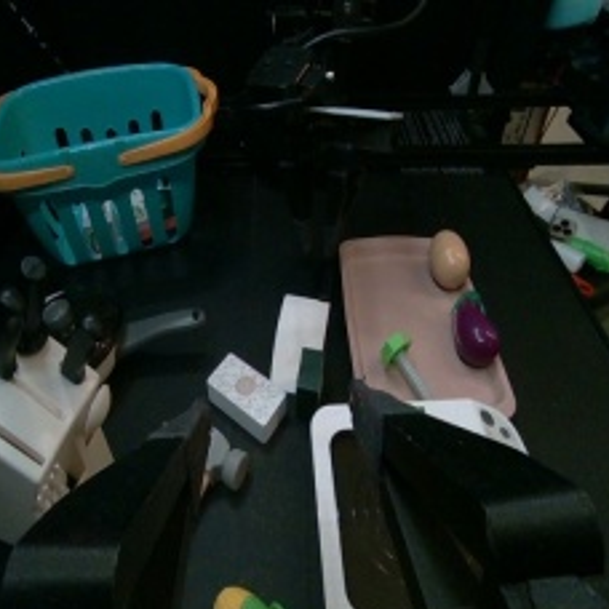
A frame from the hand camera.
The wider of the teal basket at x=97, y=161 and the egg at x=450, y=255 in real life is the teal basket.
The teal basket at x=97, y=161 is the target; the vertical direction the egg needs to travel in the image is up.
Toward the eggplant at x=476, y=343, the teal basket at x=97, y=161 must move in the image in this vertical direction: down.
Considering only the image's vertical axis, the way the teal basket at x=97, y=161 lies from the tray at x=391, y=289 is up.
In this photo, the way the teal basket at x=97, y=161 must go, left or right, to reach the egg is right.
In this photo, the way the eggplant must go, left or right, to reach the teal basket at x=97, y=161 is left.
